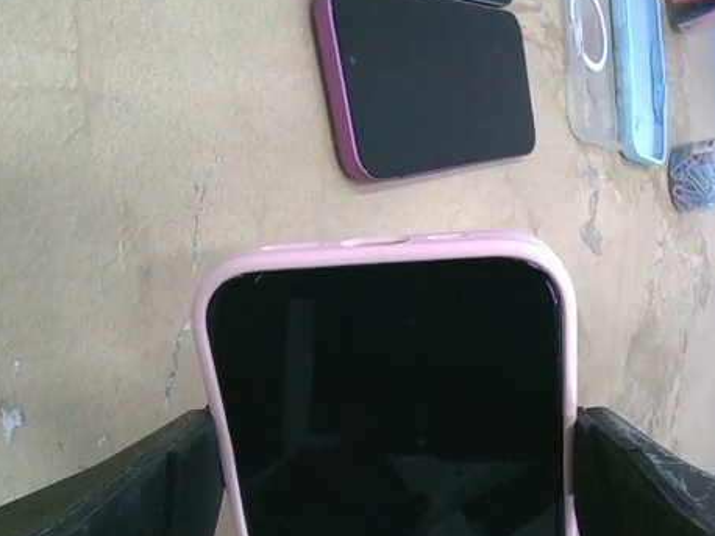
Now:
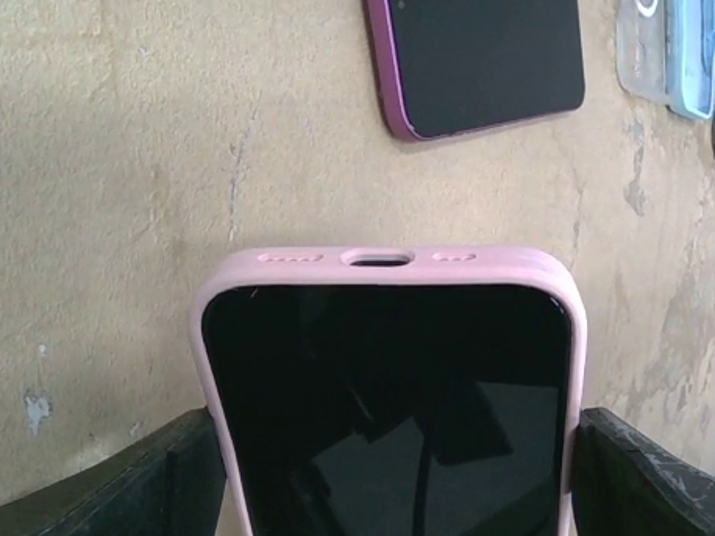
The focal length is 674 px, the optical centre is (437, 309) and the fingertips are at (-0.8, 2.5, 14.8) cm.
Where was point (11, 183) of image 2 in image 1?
out of view
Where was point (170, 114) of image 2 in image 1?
[139, 157]
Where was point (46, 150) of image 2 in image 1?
[24, 187]
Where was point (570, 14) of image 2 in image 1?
[519, 69]
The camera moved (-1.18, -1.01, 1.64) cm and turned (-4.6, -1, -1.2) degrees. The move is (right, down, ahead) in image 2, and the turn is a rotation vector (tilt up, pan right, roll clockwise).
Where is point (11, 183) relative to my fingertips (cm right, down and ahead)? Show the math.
Match in image 1: out of view, so can't triangulate
Depth by eye ≈ 13.4 cm
Right of the camera = (x − centre x) × depth ÷ focal length = (11 − 437) × 13.4 ÷ 674 = -8.5 cm
Down from the camera = (y − centre y) × depth ÷ focal length = (183 − 309) × 13.4 ÷ 674 = -2.5 cm
Offset = (right, down, depth) − fingertips = (-8.5, -2.5, 13.4) − (-0.8, 2.5, 14.8) = (-7.7, -5.0, -1.4) cm
Would closing now pinch that exact spot? no
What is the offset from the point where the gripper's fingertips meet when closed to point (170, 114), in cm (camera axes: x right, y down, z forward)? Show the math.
Match in image 1: (139, 157)
Lens distortion: small
Without the rotation = (139, 157) rotated by (4.6, 1, 1.2) degrees = (150, 94)
Disparity in x = 150 − 170 = -20 px
Pixels from centre = 150 − 437 = -287 px
Depth = (focal length × move right − pixels from centre × move ahead) ÷ disparity = (674 × (-1.18) − (-287) × 1.64) ÷ (-20) = (-795.32 − (-470.68)) ÷ (-20) = -324.64 ÷ (-20) = 16.2 cm
Right of the camera = (x − centre x) × depth ÷ focal length = (170 − 437) × 16.2 ÷ 674 = -6.4 cm
Down from the camera = (y − centre y) × depth ÷ focal length = (114 − 309) × 16.2 ÷ 674 = -4.7 cm
Offset = (right, down, depth) − fingertips = (-6.4, -4.7, 16.2) − (-0.8, 2.5, 14.8) = (-5.6, -7.2, 1.4) cm
Would closing now pinch that exact spot? no
